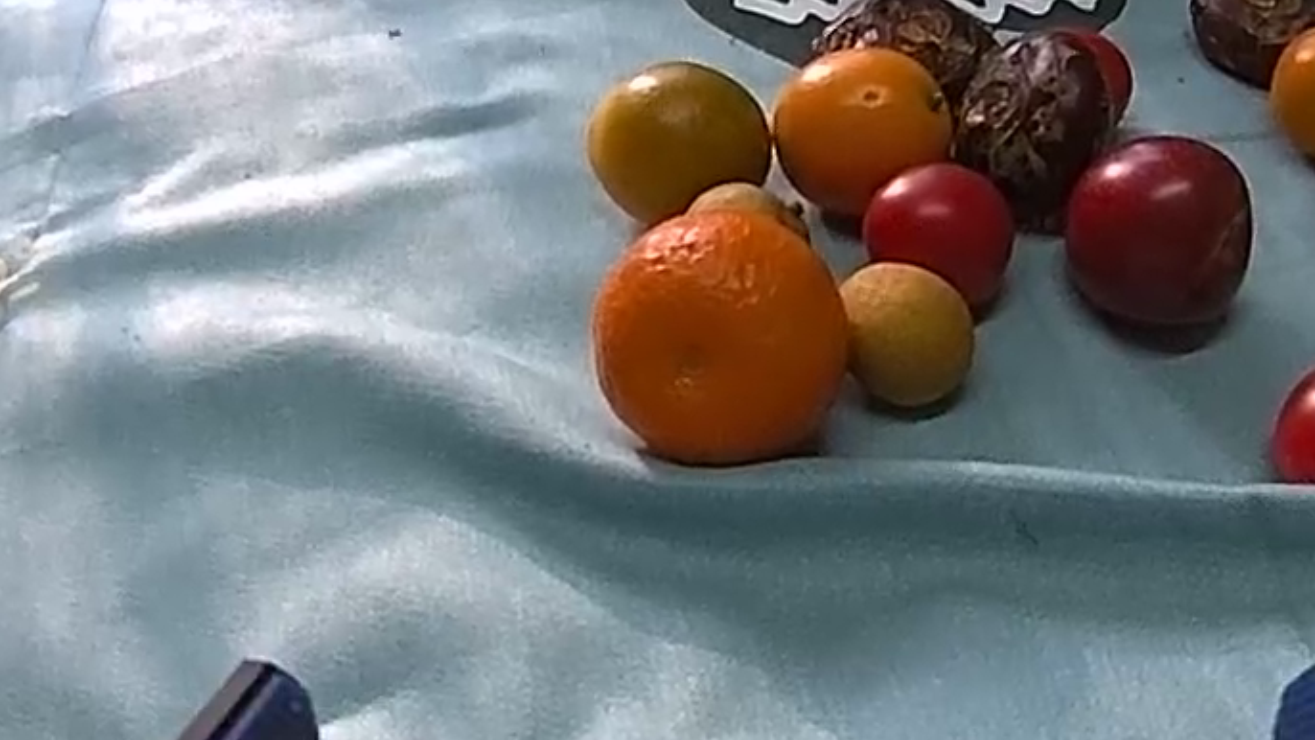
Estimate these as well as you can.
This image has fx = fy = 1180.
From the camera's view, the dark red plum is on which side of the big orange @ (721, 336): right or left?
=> Right
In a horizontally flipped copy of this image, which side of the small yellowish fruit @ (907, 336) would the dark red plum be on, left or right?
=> Left
